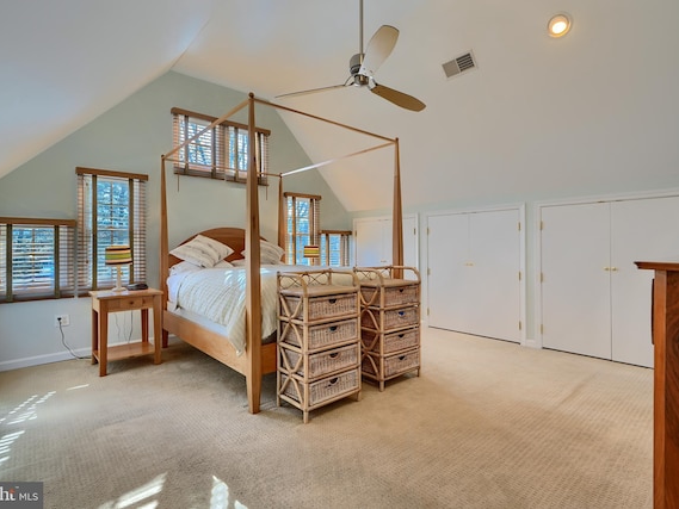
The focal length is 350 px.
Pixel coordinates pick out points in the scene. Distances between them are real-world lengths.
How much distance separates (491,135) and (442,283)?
7.03 ft

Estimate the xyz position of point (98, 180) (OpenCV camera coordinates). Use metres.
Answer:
(-2.64, -0.81, 3.80)

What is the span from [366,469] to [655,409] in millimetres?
1308

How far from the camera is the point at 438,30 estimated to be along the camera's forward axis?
3147 mm

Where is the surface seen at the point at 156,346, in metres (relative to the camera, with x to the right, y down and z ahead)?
(-1.83, 0.92, 3.48)

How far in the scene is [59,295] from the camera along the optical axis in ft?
11.8

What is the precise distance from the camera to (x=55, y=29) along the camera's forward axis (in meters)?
1.47

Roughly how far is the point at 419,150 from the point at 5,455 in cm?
456

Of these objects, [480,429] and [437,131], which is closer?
[480,429]

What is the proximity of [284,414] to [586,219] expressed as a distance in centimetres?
365

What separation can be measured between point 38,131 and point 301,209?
3499mm

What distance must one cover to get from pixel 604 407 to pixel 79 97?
14.7 ft

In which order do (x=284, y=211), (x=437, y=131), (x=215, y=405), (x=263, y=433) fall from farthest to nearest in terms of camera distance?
(x=284, y=211) → (x=437, y=131) → (x=215, y=405) → (x=263, y=433)

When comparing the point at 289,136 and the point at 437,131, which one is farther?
the point at 289,136

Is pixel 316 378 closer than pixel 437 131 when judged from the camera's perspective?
Yes

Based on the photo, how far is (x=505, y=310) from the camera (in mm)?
4364

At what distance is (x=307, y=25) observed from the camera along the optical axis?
334 cm

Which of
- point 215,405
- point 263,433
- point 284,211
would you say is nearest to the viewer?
point 263,433

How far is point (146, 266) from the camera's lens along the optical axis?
13.5ft

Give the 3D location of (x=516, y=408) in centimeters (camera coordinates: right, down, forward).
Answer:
(129, 112, 250)

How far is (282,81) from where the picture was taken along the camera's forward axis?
14.9 ft

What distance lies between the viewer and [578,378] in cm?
311

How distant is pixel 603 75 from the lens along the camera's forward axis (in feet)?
9.27
